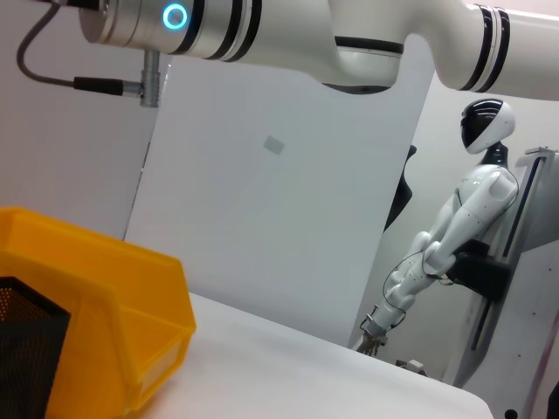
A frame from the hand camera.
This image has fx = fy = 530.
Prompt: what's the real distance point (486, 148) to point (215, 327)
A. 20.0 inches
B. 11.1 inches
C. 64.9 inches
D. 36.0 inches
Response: C.

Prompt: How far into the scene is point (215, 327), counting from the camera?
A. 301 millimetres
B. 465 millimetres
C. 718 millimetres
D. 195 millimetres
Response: C.

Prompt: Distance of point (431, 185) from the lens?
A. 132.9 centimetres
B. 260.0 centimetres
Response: B.

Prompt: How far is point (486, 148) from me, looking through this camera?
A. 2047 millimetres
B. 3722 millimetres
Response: A.

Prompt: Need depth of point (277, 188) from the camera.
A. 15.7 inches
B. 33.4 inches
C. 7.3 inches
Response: B.

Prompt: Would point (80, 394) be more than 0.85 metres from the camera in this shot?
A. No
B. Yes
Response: A.

